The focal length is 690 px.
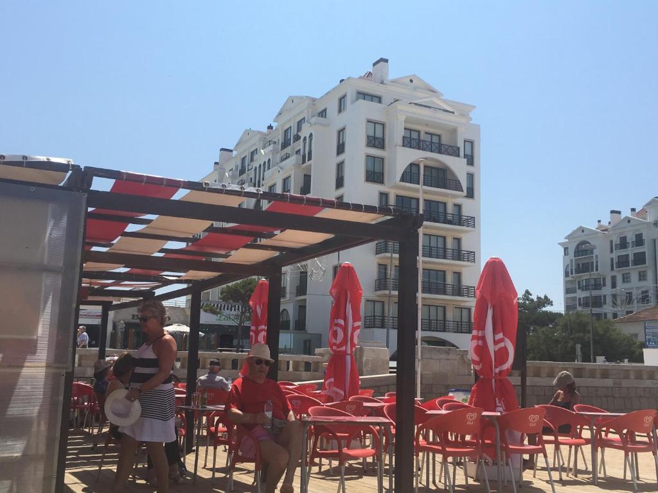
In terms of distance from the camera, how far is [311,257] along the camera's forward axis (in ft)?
26.6

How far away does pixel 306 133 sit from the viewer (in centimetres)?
5184

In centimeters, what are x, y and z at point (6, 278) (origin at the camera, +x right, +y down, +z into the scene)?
(-226, 22, 482)

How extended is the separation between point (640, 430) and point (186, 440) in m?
5.68

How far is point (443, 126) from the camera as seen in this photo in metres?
51.5

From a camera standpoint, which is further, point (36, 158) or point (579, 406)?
point (579, 406)

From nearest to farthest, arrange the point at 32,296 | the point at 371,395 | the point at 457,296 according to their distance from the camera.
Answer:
the point at 32,296 → the point at 371,395 → the point at 457,296

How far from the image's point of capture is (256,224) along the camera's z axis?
584 cm

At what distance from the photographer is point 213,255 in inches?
342

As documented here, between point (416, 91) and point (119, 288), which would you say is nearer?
point (119, 288)

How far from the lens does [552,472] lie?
31.3 ft

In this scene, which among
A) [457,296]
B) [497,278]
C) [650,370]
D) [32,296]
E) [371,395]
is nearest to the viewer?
[32,296]

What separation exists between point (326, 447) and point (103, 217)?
16.7 ft

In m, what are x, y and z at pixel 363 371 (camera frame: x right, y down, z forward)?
(0.80, 2.93, 16.05)

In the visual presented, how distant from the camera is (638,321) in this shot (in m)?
61.2

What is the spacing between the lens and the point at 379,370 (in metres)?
16.3

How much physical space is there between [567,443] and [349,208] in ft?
14.6

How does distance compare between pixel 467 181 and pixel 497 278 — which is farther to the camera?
pixel 467 181

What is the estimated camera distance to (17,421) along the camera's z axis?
186 inches

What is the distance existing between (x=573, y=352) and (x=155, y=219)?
57.0 m

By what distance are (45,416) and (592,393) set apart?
54.0 ft

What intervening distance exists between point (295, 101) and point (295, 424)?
2040 inches

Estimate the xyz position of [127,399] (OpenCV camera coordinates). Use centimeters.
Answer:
(-159, 121, 544)
